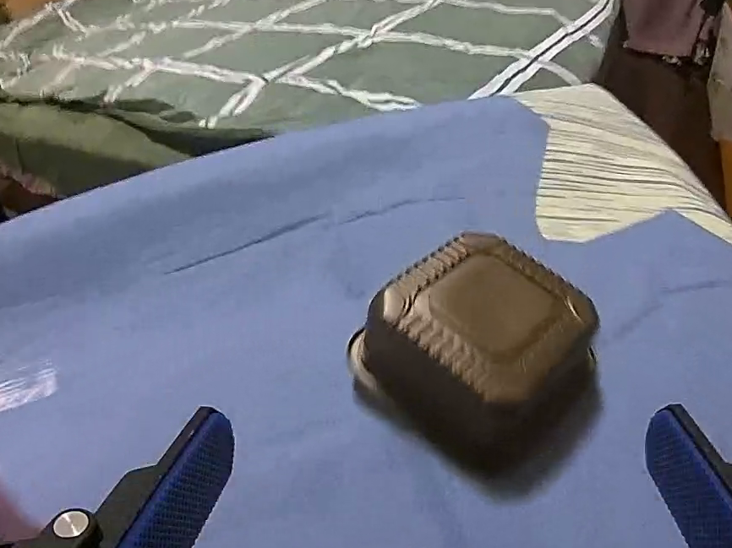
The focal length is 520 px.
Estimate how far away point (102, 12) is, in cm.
139.5
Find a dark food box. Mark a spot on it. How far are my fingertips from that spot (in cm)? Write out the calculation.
Where the fingertips would meet: at (431, 409), depth: about 13.1 cm
Dark food box: at (477, 340), depth: about 14.9 cm
Ahead = object depth - fingertip depth = 14.9 - 13.1 = 1.8 cm
Right of the fingertips: about 1.3 cm
Down from the fingertips: about -1.6 cm
Total distance = sqrt(ahead^2 + right^2 + down^2) = sqrt(1.8^2 + 1.3^2 + (-1.6)^2) = 2.7 cm
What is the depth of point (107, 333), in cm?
18.8
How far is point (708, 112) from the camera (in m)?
2.03
